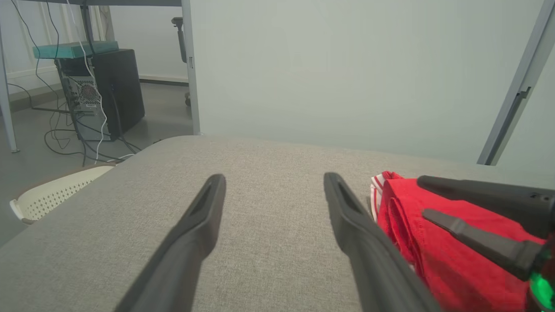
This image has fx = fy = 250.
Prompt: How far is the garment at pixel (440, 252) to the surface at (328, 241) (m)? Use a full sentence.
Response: The Euclidean distance from the garment at pixel (440, 252) to the surface at (328, 241) measures 0.111 m.

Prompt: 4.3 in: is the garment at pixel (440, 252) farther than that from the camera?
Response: Yes.

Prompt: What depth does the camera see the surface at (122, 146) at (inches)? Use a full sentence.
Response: The surface at (122, 146) has a depth from the camera of 54.7 in.

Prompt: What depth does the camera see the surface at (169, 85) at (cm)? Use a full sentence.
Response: Relative to the camera, the surface at (169, 85) sits at a depth of 309.6 cm.

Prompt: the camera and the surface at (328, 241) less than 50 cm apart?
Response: Yes.

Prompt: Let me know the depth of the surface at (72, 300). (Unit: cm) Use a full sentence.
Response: Looking through the camera, the surface at (72, 300) is about 22.1 cm away.

